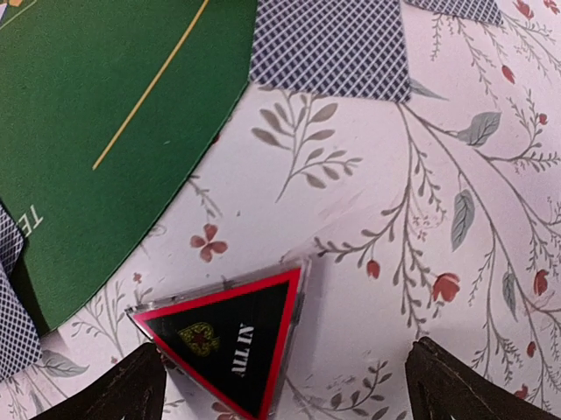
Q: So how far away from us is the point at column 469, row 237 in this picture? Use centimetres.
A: 9.7 centimetres
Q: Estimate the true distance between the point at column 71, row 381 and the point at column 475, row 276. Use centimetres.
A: 17.8 centimetres
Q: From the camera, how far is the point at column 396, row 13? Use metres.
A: 0.105 metres
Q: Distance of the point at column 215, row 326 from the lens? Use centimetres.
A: 9.2 centimetres
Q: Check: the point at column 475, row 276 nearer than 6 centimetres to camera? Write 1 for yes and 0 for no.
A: 0
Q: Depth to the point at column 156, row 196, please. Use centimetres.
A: 10.1 centimetres
